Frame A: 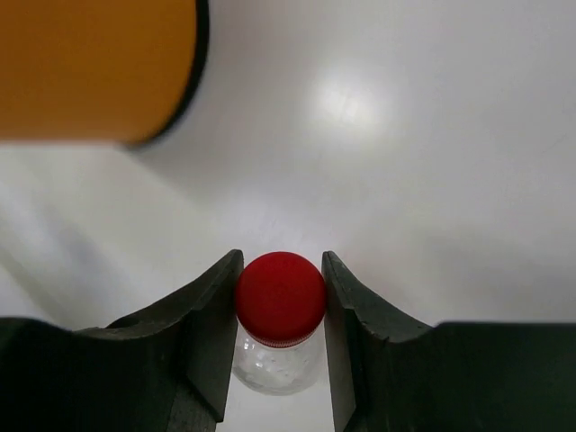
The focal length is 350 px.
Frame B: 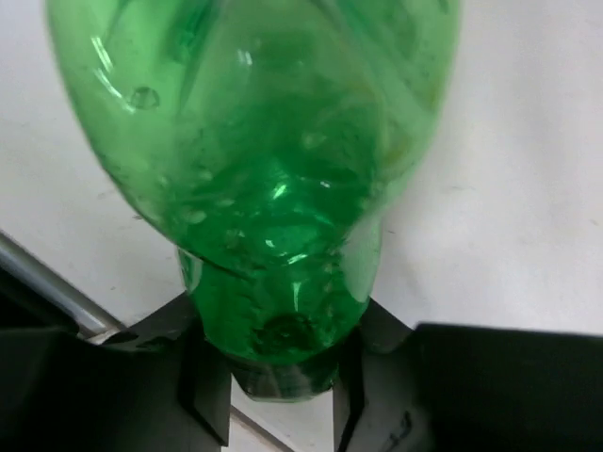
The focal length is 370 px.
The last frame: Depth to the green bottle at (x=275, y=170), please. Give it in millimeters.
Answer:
71 mm.
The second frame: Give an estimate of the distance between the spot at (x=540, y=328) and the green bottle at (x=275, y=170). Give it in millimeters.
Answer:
167 mm.
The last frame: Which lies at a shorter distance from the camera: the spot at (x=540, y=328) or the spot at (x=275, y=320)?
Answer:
The spot at (x=275, y=320).
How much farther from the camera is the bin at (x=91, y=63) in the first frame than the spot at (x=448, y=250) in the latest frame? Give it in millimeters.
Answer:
104 mm.
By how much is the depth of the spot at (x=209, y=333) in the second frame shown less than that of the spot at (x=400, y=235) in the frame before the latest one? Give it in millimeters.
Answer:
201 mm.
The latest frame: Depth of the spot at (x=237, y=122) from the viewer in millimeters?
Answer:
70 mm.
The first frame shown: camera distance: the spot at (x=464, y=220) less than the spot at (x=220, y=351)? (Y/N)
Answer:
N.
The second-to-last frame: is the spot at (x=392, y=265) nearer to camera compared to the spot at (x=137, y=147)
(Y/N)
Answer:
Y.
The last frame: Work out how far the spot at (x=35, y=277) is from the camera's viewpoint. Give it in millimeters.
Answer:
158 mm.
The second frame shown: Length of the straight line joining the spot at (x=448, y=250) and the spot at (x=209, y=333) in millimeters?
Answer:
101 mm.
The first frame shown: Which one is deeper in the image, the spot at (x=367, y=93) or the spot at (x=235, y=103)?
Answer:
The spot at (x=235, y=103).
